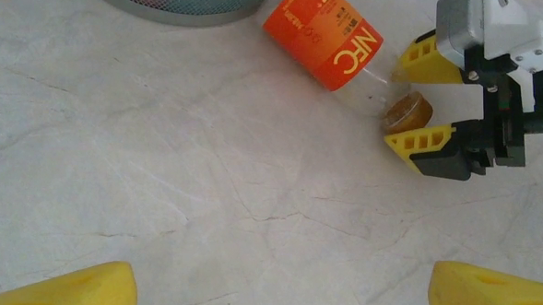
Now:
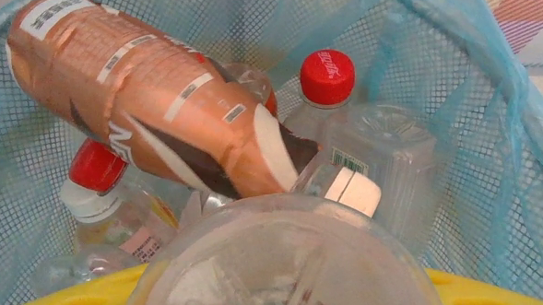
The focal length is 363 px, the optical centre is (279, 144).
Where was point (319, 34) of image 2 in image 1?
out of view
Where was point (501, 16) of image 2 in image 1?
out of view
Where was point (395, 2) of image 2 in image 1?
out of view
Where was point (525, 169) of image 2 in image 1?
out of view
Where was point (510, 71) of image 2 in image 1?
out of view
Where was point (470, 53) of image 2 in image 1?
out of view
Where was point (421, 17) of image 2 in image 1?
out of view
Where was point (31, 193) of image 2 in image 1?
out of view
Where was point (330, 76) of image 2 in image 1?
out of view
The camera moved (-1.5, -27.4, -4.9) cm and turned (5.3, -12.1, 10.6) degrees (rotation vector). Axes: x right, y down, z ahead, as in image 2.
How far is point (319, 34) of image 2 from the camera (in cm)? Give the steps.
Match in image 1: out of view, so can't triangulate
Depth ≈ 21.2 cm
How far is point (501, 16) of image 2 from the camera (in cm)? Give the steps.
Match in image 1: out of view, so can't triangulate
Depth ≈ 44.1 cm
